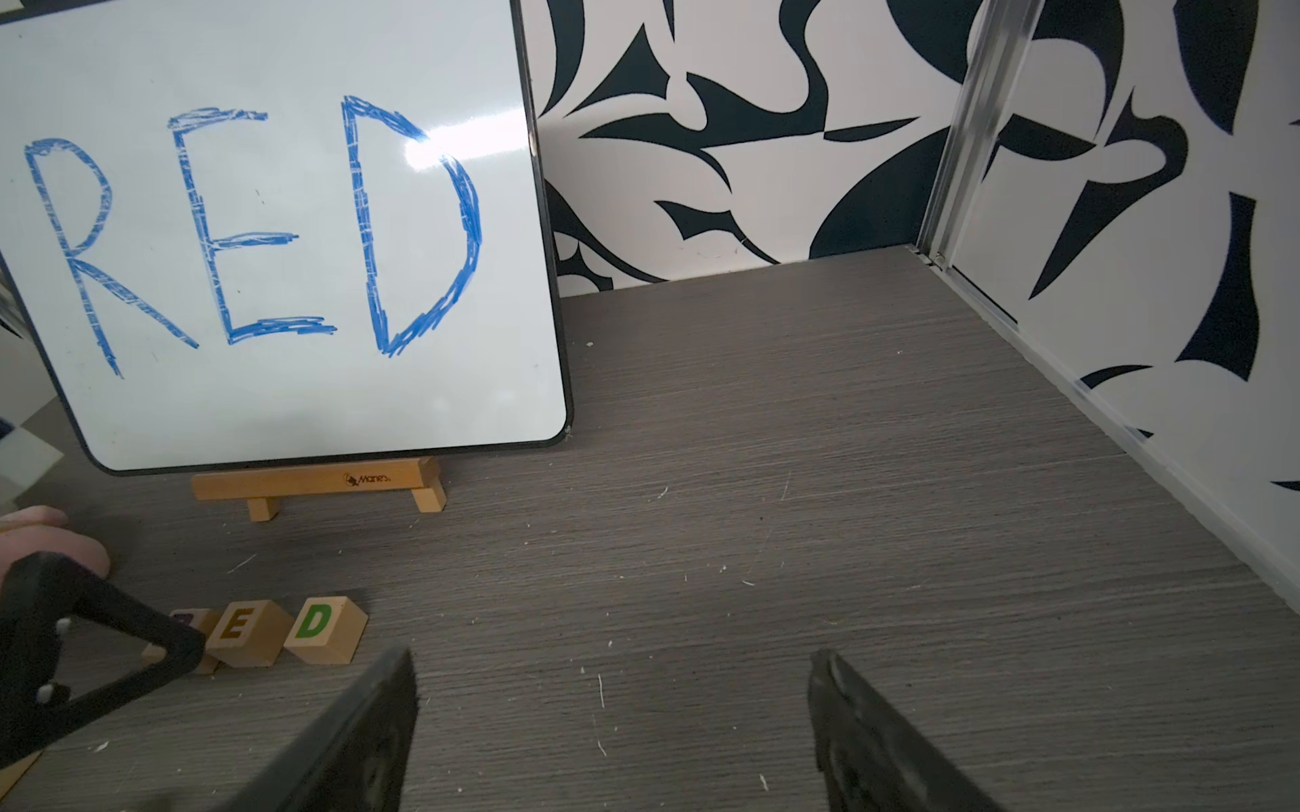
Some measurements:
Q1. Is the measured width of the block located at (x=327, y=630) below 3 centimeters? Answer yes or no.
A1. no

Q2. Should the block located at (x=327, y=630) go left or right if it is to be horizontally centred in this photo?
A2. right

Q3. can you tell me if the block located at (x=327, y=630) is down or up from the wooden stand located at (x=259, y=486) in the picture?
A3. down

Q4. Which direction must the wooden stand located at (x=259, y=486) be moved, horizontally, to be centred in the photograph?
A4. right

